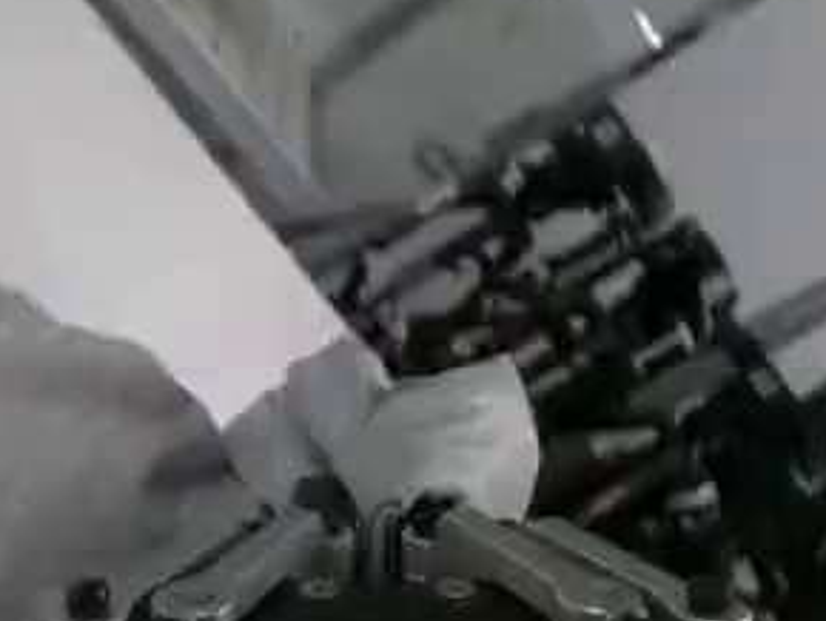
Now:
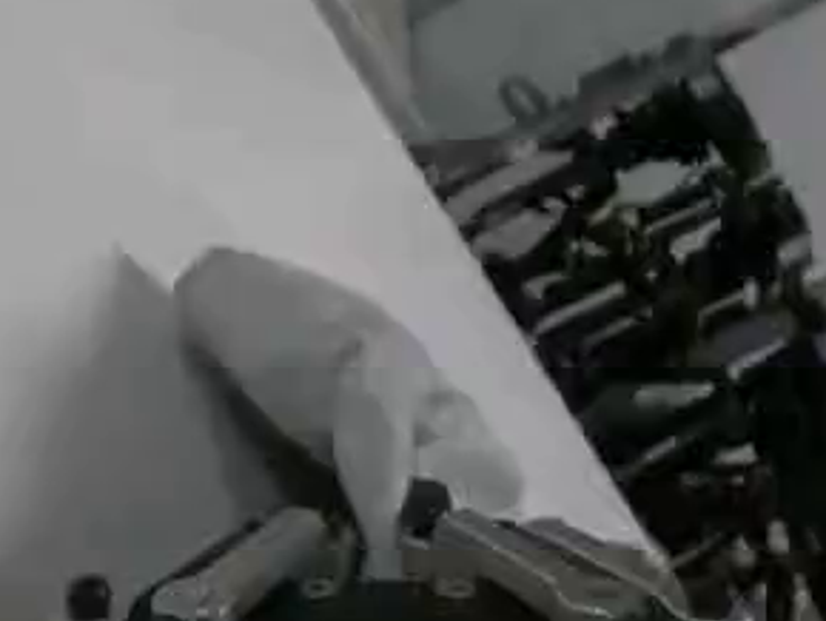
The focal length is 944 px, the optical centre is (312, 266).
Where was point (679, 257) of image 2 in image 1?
[605, 304]
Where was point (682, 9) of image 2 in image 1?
[571, 60]
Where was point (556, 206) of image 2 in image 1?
[471, 262]
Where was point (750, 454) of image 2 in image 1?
[711, 493]
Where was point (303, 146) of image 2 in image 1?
[123, 229]
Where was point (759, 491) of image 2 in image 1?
[709, 532]
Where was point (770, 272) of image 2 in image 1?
[698, 311]
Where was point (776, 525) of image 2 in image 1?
[740, 564]
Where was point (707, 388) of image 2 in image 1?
[650, 433]
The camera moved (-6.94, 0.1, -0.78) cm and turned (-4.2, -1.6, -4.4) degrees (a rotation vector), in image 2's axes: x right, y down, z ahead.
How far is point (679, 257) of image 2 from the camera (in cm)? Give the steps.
Same point in image 1: (605, 304)
Lens distortion: small
With the camera's turn undone = (605, 304) rotated by (4.2, 1.6, 4.4) degrees = (633, 258)
Parallax in x = 633 − 679 = -46 px
Pixels from centre = 633 − 312 = 321 px
Depth = (focal length × move right − pixels from centre × move ahead) ÷ parallax = (944 × (-6.94) − 321 × (-0.78)) ÷ (-46) = (-6551.36 − (-250.38)) ÷ (-46) = -6300.98 ÷ (-46) = 137.0 cm
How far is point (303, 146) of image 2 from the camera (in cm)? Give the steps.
Same point in image 1: (123, 229)
Lens distortion: small
With the camera's turn undone = (123, 229) rotated by (4.2, 1.6, 4.4) degrees = (155, 146)
Parallax in x = 155 − 303 = -148 px
Pixels from centre = 155 − 312 = -157 px
Depth = (focal length × move right − pixels from centre × move ahead) ÷ parallax = (944 × (-6.94) − (-157) × (-0.78)) ÷ (-148) = (-6551.36 − 122.46) ÷ (-148) = -6673.82 ÷ (-148) = 45.1 cm
